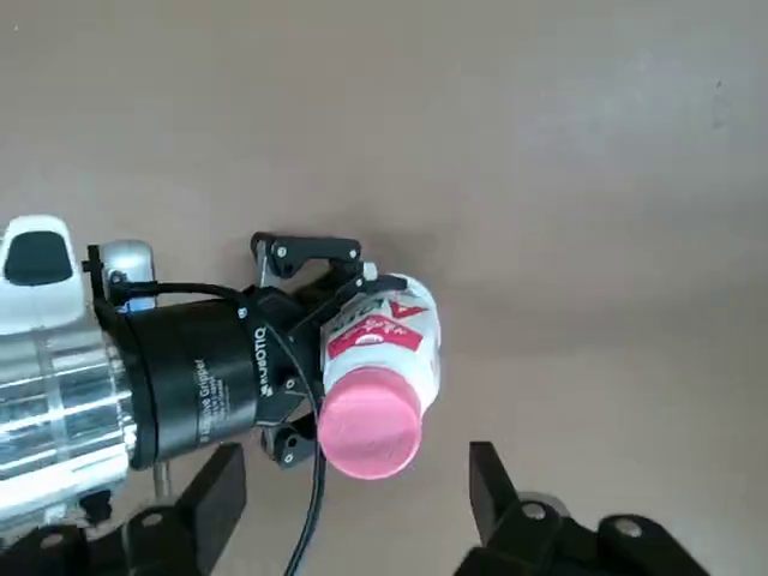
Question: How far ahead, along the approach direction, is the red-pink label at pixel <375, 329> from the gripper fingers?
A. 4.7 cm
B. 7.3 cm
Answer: B

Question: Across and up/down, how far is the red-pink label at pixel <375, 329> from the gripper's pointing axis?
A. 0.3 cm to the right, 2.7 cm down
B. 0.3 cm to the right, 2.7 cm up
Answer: B

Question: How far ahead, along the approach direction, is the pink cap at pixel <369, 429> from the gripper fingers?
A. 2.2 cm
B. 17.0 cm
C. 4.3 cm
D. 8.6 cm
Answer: A

